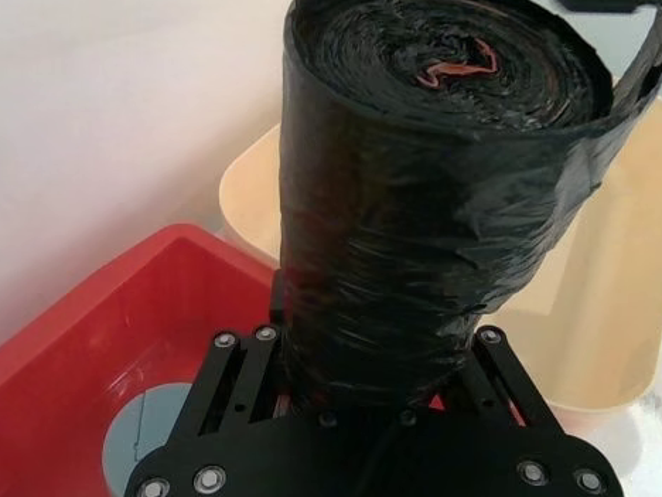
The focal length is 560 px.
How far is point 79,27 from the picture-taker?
0.22 m

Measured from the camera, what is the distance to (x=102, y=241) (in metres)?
0.29

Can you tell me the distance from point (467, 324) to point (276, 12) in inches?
11.50

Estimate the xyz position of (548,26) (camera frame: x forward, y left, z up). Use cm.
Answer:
(9.2, -3.7, 3.8)

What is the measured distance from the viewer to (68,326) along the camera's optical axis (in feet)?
0.78

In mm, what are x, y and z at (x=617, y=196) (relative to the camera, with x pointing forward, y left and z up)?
(471, -246, 45)

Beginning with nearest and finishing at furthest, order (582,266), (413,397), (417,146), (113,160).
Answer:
(417,146), (413,397), (113,160), (582,266)

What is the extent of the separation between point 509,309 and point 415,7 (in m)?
0.32

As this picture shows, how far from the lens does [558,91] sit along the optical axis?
8.3cm

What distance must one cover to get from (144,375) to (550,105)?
10.78 inches

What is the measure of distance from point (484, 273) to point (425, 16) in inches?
1.72

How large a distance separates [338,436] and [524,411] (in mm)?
45

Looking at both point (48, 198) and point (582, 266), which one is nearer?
point (48, 198)

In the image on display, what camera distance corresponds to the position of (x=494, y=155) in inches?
2.69

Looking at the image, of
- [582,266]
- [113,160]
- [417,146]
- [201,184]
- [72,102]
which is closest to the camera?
[417,146]

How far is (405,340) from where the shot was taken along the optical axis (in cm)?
10.3

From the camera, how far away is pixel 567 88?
0.08 meters

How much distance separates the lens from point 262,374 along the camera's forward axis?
132 mm

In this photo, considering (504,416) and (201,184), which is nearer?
(504,416)

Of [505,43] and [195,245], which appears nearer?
[505,43]

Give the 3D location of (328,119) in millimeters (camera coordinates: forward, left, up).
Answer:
(73, 0, 17)

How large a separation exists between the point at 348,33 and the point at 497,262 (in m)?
0.04

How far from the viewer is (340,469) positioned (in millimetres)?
101
